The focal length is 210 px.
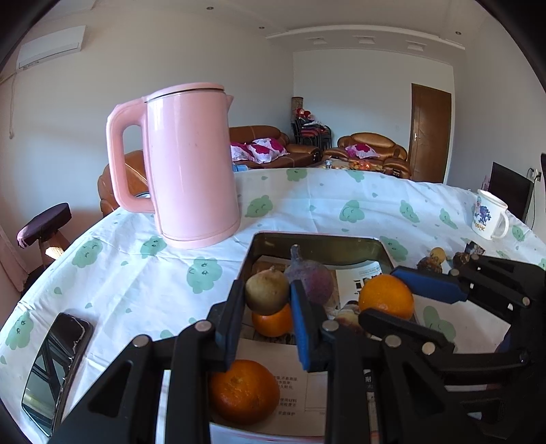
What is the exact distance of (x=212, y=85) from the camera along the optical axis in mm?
213

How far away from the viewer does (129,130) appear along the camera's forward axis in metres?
1.696

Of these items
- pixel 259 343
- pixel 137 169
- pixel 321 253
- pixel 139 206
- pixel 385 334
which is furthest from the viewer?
pixel 137 169

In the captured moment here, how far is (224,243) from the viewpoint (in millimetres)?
301

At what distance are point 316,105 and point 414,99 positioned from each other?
2.113 meters

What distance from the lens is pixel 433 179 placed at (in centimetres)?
310.3

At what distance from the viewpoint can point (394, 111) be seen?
297.2 centimetres

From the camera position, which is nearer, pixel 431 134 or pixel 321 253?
pixel 321 253

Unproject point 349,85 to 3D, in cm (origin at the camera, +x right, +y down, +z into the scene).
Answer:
(166.7, -299.5, 319.9)

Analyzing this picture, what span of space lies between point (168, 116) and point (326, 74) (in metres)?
4.660

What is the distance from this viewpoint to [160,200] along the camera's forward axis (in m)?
0.263

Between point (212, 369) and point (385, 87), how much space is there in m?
4.632

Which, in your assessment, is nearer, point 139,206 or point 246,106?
point 139,206

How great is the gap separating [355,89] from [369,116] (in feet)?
2.080

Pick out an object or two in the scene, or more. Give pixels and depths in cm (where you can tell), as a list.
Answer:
- printed paper sheets (300, 386): 12.5 cm
- smaller orange tangerine (272, 321): 15.1 cm
- round orange tangerine (244, 390): 9.5 cm
- pointed stem (295, 253): 18.1 cm
- round brownish-green fruit (267, 290): 10.7 cm
- black smartphone (56, 370)

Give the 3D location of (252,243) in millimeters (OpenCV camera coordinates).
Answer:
(-16, 10, 214)

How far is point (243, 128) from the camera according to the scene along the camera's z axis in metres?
2.822

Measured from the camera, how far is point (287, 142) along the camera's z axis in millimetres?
3533
